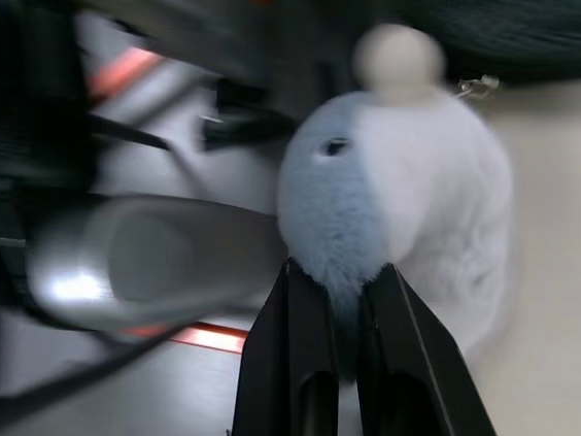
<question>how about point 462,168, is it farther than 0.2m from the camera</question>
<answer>no</answer>
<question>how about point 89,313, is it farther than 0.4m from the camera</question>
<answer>no</answer>
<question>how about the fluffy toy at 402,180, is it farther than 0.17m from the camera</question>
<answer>no</answer>
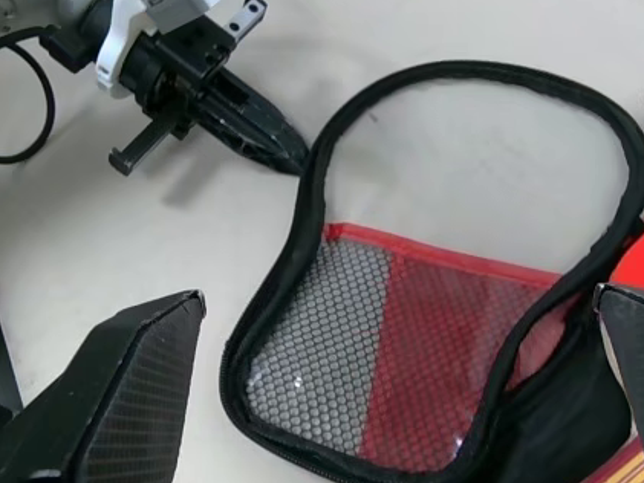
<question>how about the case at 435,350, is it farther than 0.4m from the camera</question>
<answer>no</answer>
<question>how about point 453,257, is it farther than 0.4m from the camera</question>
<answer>no</answer>
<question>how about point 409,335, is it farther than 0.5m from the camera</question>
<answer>no</answer>
